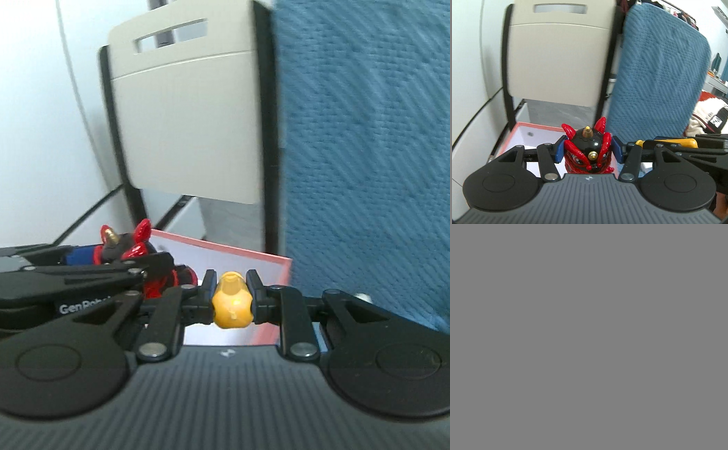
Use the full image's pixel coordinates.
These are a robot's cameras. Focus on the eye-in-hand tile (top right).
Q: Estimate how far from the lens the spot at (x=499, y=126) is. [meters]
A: 0.53 metres
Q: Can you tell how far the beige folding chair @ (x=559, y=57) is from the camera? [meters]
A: 0.34 metres
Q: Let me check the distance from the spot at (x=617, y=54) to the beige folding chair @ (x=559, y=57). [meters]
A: 0.16 metres
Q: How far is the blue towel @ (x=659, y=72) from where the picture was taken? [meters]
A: 0.33 metres
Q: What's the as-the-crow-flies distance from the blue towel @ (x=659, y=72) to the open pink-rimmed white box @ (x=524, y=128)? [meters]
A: 0.46 metres
